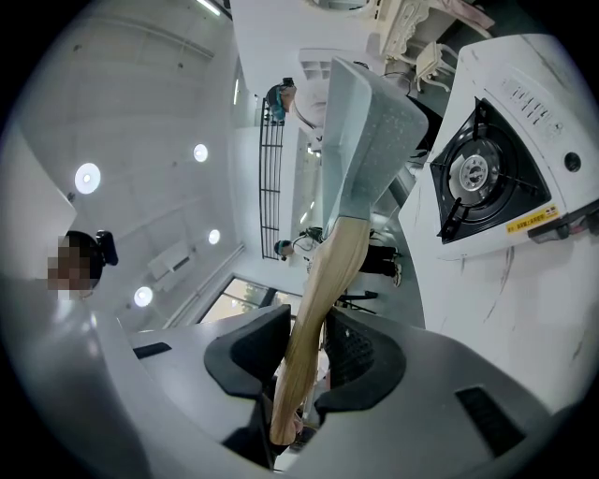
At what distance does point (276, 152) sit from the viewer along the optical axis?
13.161 feet

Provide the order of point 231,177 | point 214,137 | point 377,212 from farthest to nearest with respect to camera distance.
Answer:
point 231,177 → point 214,137 → point 377,212

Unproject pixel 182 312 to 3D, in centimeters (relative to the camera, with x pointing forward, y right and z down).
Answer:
(333.1, -385.4, 227.1)

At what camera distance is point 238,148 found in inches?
163.52

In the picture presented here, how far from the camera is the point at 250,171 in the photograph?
4.466 m

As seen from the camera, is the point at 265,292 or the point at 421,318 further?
the point at 265,292

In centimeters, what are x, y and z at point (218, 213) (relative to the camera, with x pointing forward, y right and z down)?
(484.9, -327.4, -98.8)

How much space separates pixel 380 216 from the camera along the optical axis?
279.3cm

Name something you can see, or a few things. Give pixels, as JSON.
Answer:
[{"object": "burner", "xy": [477, 178]}, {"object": "tan wooden handle", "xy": [323, 309]}, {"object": "pan", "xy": [365, 140]}]

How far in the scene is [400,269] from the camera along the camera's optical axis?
168.7 cm

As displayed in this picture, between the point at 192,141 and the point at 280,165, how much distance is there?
9.431 ft

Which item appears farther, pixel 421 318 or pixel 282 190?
pixel 282 190

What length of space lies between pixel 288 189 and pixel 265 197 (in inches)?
37.65

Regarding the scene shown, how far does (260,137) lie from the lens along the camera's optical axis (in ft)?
12.481

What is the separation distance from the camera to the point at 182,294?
3.648 meters

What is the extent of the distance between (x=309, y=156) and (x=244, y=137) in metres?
2.456

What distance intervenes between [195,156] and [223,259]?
397.4 centimetres

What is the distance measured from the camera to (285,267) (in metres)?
5.874
